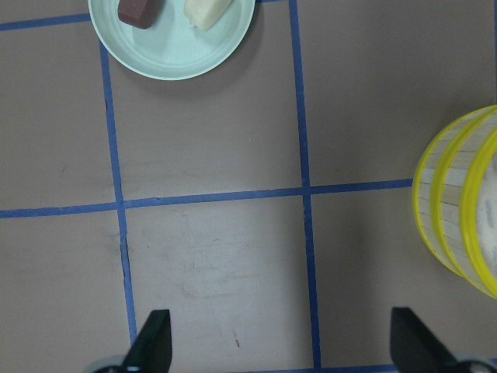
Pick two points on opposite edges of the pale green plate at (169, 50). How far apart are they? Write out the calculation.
Real size ~ 16.7 cm
Edge pixels: (100, 40), (241, 40)
Size in the image = 241 - 100 = 141 px
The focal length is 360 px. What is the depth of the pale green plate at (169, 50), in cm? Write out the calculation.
Distance from the camera = focal length * real size / size in the image = 360 * 16.7 / 141 = 42.6 cm
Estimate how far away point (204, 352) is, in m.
0.47
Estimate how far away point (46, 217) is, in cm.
47.2
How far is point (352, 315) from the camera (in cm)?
46.2
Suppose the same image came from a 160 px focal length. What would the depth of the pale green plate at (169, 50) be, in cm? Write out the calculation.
Distance from the camera = focal length * real size / size in the image = 160 * 16.7 / 141 = 19.0 cm
